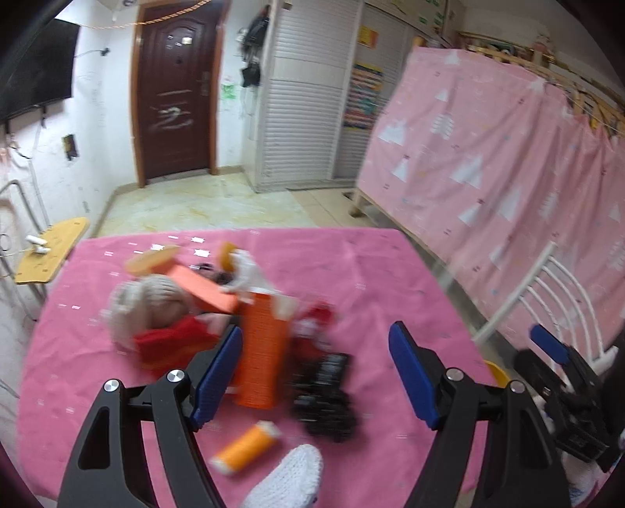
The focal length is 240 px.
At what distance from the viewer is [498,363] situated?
1035 millimetres

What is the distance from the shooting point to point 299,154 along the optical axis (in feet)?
6.619

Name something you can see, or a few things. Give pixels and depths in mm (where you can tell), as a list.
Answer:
- small wooden stool (54, 251)
- small orange bottle (246, 446): 137 mm
- orange carton (259, 347): 165 mm
- black wrapper (325, 395): 156 mm
- pink tablecloth (371, 273): 324 mm

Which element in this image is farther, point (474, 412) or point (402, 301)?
point (402, 301)

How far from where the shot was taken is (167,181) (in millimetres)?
2117

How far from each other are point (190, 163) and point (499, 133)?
2705mm

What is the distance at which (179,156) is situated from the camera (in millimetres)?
2051

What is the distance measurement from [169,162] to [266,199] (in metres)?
1.221

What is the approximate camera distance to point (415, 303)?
0.965ft

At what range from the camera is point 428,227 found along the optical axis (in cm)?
133.4

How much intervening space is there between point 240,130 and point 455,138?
2.033 m

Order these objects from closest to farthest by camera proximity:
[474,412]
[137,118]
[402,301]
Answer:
[474,412] → [402,301] → [137,118]

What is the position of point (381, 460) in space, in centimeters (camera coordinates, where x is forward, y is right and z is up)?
(14.7, 5.7, -16.3)

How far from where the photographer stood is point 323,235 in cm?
37.3

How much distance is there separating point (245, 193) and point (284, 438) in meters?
2.165

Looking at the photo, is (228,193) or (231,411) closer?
(231,411)

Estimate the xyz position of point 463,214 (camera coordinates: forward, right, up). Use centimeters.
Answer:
(112.4, 83.3, 28.7)

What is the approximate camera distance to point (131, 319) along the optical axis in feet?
0.482
